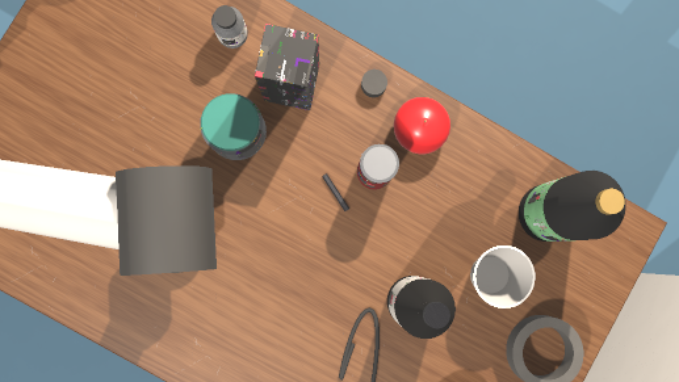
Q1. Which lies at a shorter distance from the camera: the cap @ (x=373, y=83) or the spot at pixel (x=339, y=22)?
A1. The cap @ (x=373, y=83)

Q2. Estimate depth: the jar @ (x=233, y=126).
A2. 4.0ft

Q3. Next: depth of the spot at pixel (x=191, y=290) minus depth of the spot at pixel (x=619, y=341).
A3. -1.8ft

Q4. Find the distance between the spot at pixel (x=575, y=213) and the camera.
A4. 3.5ft

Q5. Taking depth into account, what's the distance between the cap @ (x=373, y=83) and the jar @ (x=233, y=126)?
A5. 0.7ft

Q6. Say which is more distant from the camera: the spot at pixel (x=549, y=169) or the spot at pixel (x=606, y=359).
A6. The spot at pixel (x=606, y=359)

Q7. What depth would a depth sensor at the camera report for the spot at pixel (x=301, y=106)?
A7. 4.3ft

